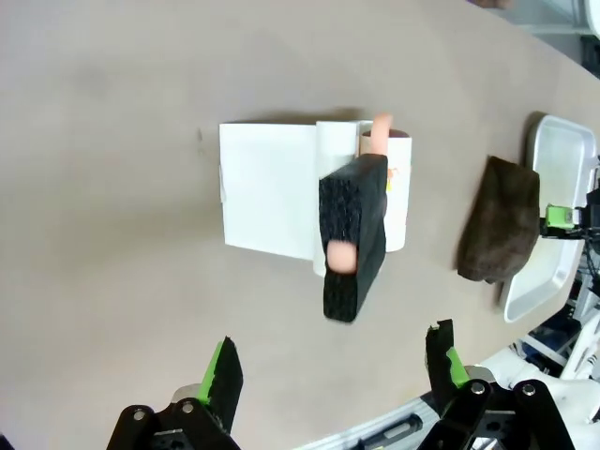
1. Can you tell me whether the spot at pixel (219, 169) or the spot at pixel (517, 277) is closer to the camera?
the spot at pixel (219, 169)
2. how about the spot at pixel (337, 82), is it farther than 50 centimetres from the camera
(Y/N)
N
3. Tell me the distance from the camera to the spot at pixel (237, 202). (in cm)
27.3 centimetres
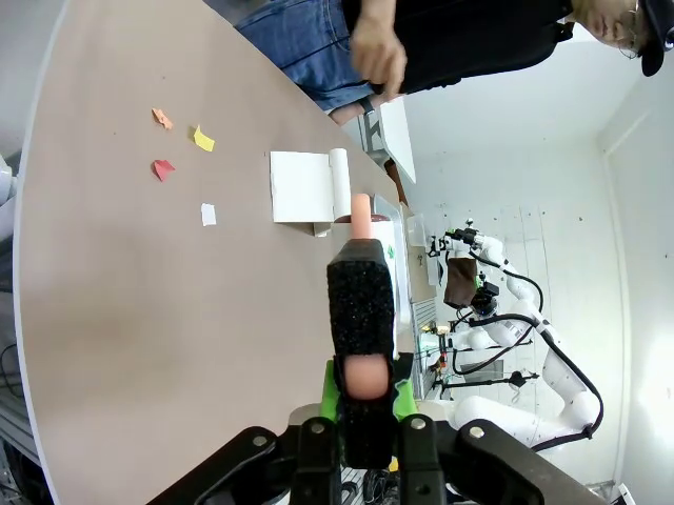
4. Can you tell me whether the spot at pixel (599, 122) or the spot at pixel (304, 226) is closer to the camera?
the spot at pixel (304, 226)
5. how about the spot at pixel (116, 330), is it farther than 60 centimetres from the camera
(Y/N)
N
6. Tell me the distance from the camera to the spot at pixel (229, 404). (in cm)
36.9 centimetres
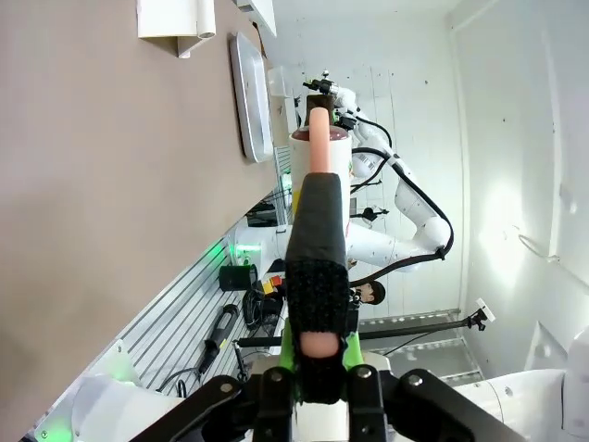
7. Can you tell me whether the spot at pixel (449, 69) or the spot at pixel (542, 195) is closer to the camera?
the spot at pixel (542, 195)
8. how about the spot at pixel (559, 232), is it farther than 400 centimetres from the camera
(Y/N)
N
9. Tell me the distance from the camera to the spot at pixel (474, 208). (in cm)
363.2 centimetres
